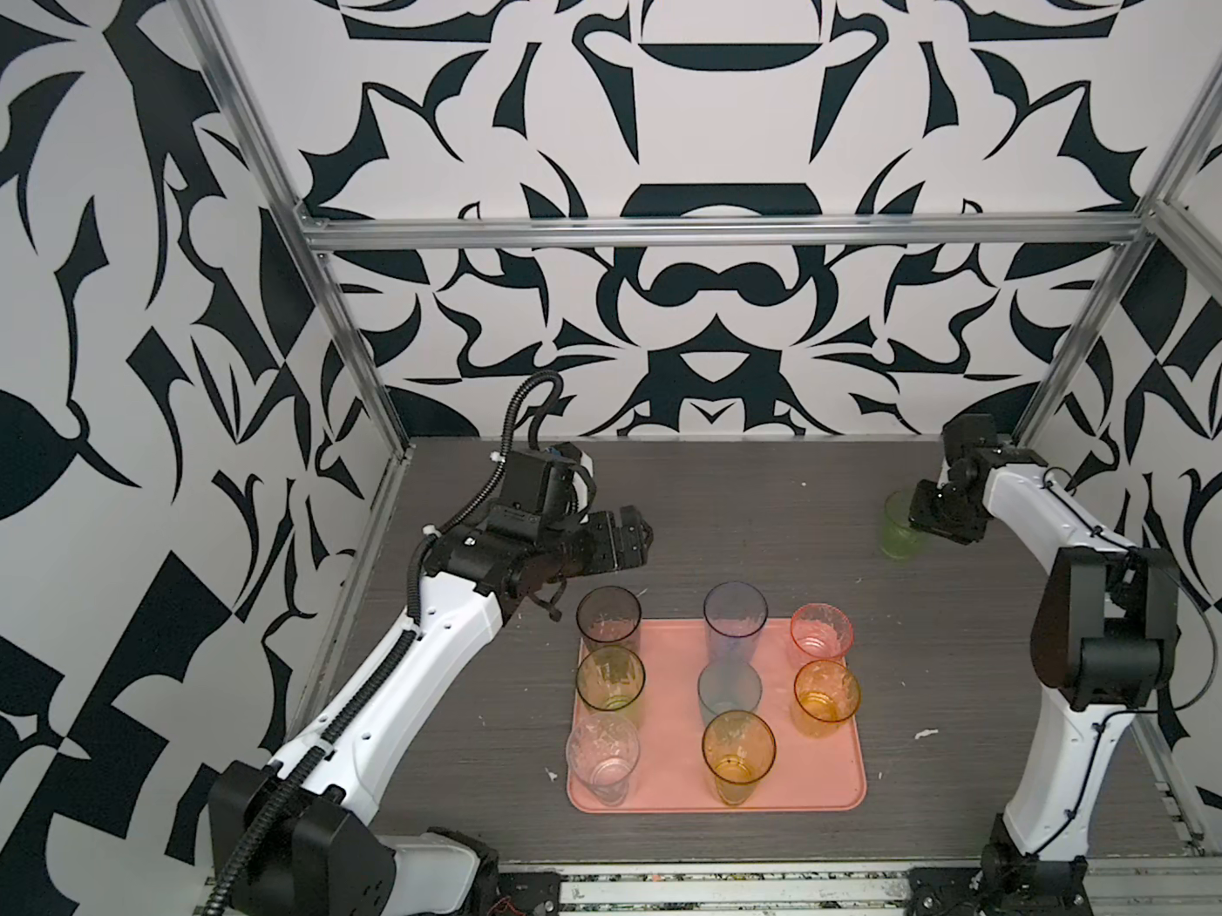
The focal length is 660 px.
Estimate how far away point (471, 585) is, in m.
0.525
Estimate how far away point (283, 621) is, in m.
0.943
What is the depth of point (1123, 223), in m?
0.953
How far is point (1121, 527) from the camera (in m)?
1.020
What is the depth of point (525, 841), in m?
0.816
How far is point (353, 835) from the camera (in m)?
0.407
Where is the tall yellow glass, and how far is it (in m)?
(735, 757), 0.852 m
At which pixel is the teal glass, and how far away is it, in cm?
(722, 688), 87.2 cm
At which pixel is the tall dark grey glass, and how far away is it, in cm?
(604, 613), 86.1 cm
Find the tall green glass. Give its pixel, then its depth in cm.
(607, 671), 85.0 cm
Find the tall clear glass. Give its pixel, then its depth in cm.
(604, 758), 85.1 cm
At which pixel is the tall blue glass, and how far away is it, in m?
(733, 612), 0.860 m
